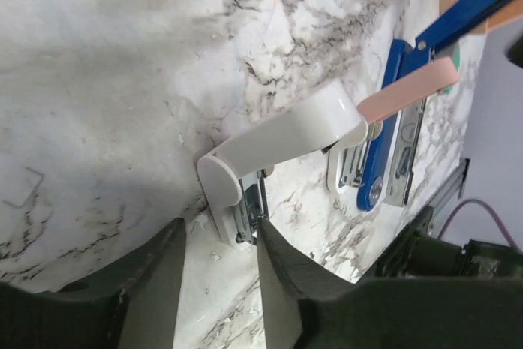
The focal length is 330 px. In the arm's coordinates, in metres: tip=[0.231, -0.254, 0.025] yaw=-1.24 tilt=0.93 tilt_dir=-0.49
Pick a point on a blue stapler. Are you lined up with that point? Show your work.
Blue stapler: at (461, 19)
Spot straight below the gripper: (198, 215)
Gap right in the image ~ 0.216 m
Gap up in the image ~ 0.110 m
Image right, in the arm's axes = (cos(yaw), sin(yaw)) = (cos(-1.24), sin(-1.24)) = (0.325, -0.946)
Image up, in the arm's axes = (-sin(yaw), cos(yaw)) = (0.946, 0.325)
Move = gap right * image right + gap up * image up = 0.216 * (0.325, -0.946) + 0.110 * (0.946, 0.325) = (0.174, -0.169) m
New position = tip + move = (0.231, -0.254) + (0.174, -0.169) = (0.405, -0.423) m
Distance to move = sqrt(0.174**2 + (-0.169)**2) = 0.243 m
Lined up (within 0.02 m)? 0.243 >= 0.02, so no
